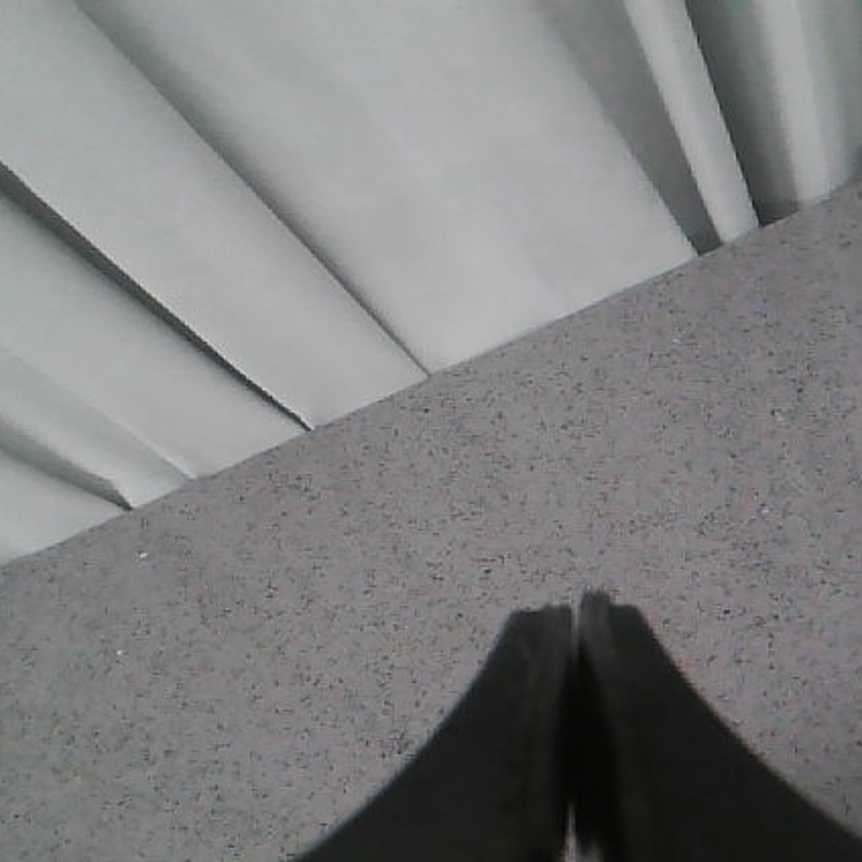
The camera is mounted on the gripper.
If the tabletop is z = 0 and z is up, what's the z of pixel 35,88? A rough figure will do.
0.28m.

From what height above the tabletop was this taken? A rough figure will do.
0.45m.

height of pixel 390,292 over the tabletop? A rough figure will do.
0.07m.

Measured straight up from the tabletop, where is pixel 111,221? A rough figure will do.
0.21m.

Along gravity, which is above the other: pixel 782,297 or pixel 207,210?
Pixel 207,210.

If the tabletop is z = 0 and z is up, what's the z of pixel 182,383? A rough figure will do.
0.08m.

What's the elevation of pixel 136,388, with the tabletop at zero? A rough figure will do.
0.10m.

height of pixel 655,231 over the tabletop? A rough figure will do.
0.03m.

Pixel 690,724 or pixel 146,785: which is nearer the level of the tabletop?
Pixel 146,785.

